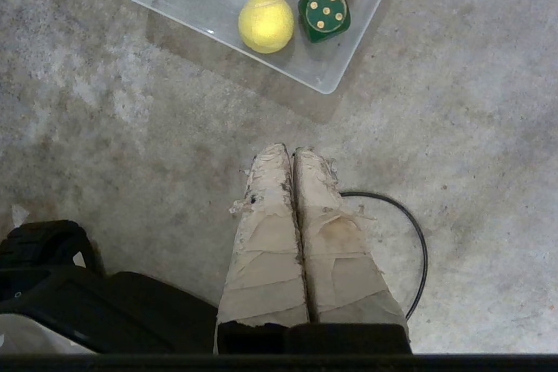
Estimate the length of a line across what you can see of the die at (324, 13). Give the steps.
Actual span ≈ 5.4 cm
Edge pixels: (300, 23), (347, 4)
Span in pixels = √((347 - 300)² + (23 - 4)²) = 51 px
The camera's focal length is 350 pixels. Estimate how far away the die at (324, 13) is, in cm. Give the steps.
Distance = focal length · actual span / span in pixels = 350 · 5.4 / 51 = 37.1 cm
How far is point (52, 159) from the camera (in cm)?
50.2
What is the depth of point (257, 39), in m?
0.391
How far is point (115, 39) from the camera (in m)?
0.457
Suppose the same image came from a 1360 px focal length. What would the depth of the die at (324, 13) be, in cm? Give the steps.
Distance = focal length · actual span / span in pixels = 1360 · 5.4 / 51 = 144.0 cm
